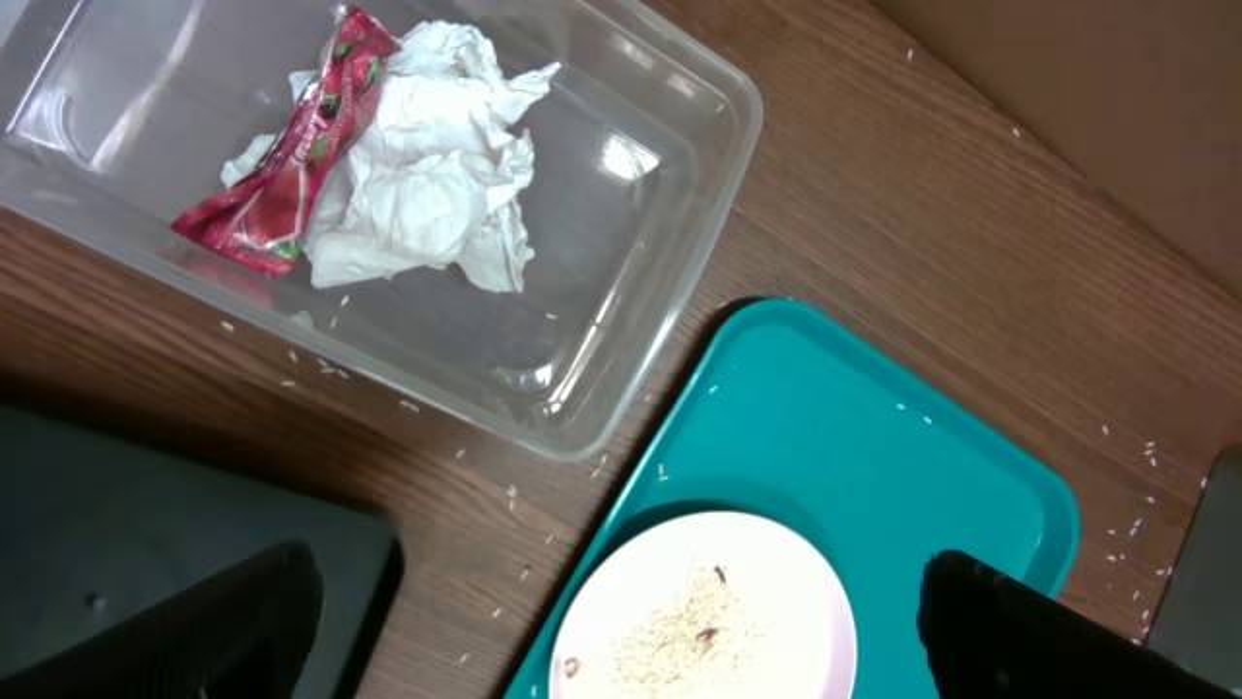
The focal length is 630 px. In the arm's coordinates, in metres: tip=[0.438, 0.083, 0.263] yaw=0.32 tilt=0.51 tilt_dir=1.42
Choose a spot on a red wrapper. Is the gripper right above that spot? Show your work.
Red wrapper: at (247, 224)
Where the gripper would land: (516, 426)
Offset right in the picture ≈ -0.121 m
Offset up in the picture ≈ 0.090 m
Picture right, in the arm's axes = (cos(yaw), sin(yaw)) = (cos(0.32), sin(0.32)) = (0.949, 0.315)
Picture up, in the arm's axes = (-sin(yaw), cos(yaw)) = (-0.315, 0.949)
Move = offset right × picture right + offset up × picture up = -0.121 × (0.949, 0.315) + 0.090 × (-0.315, 0.949) = (-0.143, 0.047) m
Target = tip + move = (0.438, 0.083) + (-0.143, 0.047) = (0.295, 0.130) m
Length of the move = √((-0.143)² + 0.047²) = 0.151 m
Lined up (within 0.02 m)? 0.151 ≥ 0.02, so no
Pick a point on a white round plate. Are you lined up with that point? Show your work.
White round plate: at (779, 573)
Where the gripper would land: (516, 426)
Offset right in the picture ≈ 0.166 m
Offset up in the picture ≈ -0.102 m
Picture right, in the arm's axes = (cos(yaw), sin(yaw)) = (cos(0.32), sin(0.32)) = (0.949, 0.315)
Picture up, in the arm's axes = (-sin(yaw), cos(yaw)) = (-0.315, 0.949)
Move = offset right × picture right + offset up × picture up = 0.166 × (0.949, 0.315) + (-0.102) × (-0.315, 0.949) = (0.190, -0.045) m
Target = tip + move = (0.438, 0.083) + (0.190, -0.045) = (0.628, 0.038) m
Length of the move = √(0.190² + (-0.045)²) = 0.195 m
Lined up (within 0.02 m)? 0.195 ≥ 0.02, so no
